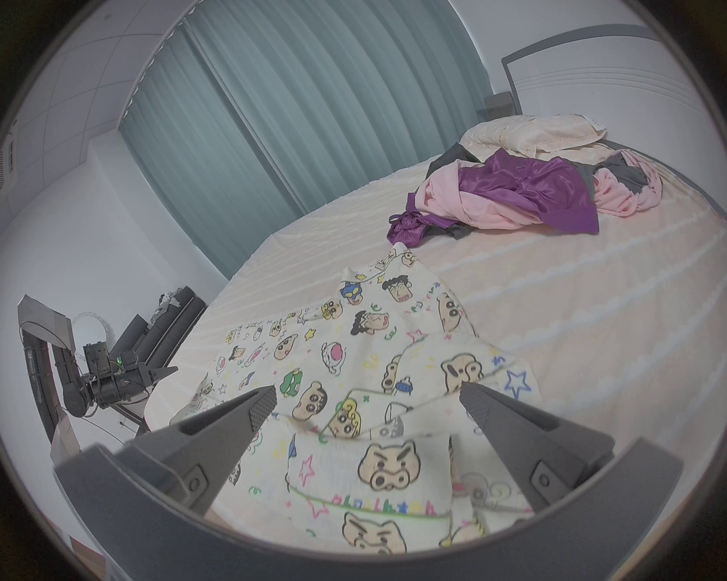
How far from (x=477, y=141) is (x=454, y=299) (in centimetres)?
99.9

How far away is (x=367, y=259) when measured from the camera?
1.389ft

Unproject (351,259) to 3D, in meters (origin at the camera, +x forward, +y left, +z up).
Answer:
(0.457, 0.025, 0.073)

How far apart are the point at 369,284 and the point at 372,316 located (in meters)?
0.08

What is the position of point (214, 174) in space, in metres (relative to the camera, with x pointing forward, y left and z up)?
(1.344, 1.341, 1.052)

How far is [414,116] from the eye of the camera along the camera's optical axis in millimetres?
1037

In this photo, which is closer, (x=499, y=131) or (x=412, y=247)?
(x=412, y=247)

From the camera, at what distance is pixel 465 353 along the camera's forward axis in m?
0.17

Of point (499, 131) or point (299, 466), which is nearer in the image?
point (299, 466)

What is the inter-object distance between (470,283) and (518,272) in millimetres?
68

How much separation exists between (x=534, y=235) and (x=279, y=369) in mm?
468

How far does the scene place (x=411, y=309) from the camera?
10.04 inches

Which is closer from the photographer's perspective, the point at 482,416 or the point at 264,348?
the point at 482,416

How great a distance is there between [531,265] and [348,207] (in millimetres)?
821

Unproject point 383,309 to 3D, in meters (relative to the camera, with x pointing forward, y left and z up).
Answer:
(0.280, -0.030, -0.027)

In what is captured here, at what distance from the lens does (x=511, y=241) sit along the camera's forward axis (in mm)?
260

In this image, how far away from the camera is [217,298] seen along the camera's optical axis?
927 millimetres

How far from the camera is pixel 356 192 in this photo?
3.488 ft

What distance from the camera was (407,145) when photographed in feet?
3.88

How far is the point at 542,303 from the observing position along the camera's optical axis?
0.17 metres

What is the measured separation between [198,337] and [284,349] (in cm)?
63.1

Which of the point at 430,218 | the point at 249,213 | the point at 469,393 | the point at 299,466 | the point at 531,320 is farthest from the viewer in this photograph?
the point at 249,213

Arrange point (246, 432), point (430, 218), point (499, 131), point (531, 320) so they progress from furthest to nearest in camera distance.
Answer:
point (499, 131), point (430, 218), point (531, 320), point (246, 432)
